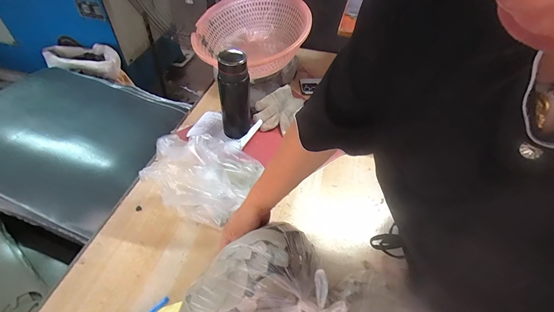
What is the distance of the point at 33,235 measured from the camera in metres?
1.08

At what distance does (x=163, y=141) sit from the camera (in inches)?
21.01

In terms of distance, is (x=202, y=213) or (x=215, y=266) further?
(x=202, y=213)

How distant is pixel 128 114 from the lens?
3.879 feet

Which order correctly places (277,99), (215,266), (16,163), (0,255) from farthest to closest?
1. (16,163)
2. (0,255)
3. (277,99)
4. (215,266)

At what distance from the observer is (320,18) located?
3.332 ft

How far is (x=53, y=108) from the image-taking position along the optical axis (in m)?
1.13

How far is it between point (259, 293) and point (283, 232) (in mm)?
110

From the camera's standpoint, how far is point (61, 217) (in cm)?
94.4

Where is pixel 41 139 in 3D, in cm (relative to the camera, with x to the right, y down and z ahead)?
(-90.0, -6.3, 107.7)

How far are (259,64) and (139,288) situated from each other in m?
0.53

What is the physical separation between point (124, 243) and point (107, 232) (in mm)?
51

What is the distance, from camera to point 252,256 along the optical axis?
409mm

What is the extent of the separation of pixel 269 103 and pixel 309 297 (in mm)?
522

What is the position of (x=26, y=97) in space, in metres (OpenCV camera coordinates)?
(-1.068, -0.250, 1.202)

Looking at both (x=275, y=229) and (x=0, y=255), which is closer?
(x=275, y=229)

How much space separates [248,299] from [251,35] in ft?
2.66

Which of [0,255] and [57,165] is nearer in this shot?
[0,255]

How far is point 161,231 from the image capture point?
57.9 centimetres

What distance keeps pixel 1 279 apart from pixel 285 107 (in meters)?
1.03

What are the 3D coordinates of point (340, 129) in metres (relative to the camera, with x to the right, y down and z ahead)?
(0.093, -0.039, 0.416)

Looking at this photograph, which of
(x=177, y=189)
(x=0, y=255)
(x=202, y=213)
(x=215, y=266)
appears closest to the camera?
(x=215, y=266)

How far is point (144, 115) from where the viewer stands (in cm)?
119.7
